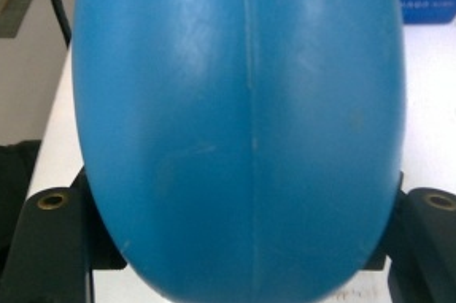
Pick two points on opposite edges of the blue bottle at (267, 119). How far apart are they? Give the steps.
Physical size ≈ 5.8 cm
Opposite edges: (77, 119), (402, 119)
Size in the image = 402 − 77 = 325 px
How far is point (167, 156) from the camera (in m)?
0.057
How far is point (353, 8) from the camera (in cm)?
5.3
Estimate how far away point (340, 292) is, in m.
0.232
